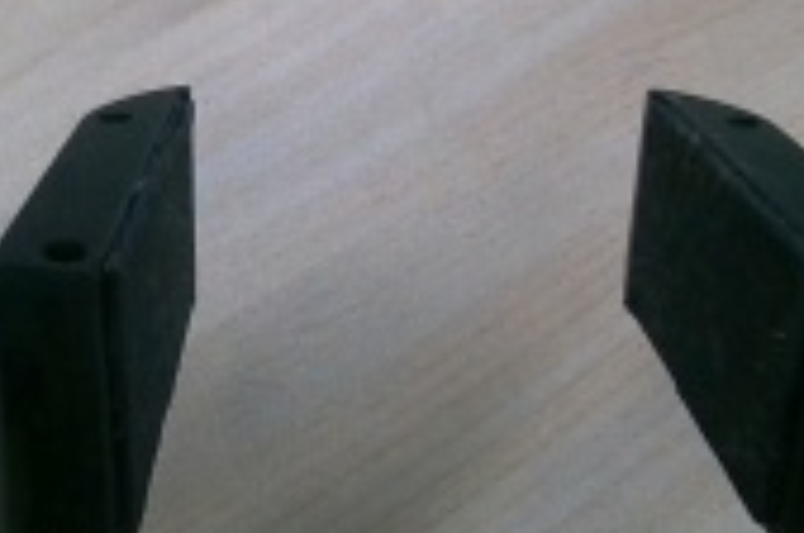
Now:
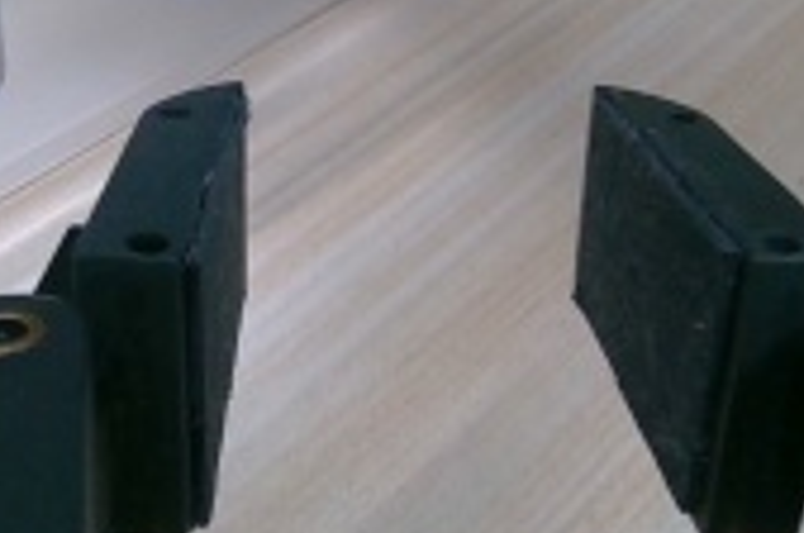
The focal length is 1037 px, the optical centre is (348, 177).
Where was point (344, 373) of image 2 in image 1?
out of view
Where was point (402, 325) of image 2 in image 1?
out of view
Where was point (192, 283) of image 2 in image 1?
on the gripper
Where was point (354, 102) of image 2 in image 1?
out of view
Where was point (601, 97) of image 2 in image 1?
on the gripper
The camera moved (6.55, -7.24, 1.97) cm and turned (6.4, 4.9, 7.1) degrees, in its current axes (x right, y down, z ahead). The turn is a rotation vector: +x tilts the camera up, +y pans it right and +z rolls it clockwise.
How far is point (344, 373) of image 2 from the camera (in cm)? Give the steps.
Same point in image 1: out of view, so can't triangulate
Estimated depth ≈ 16.8 cm
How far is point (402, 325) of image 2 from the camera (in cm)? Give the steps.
Same point in image 1: out of view, so can't triangulate
Estimated depth ≈ 17.4 cm
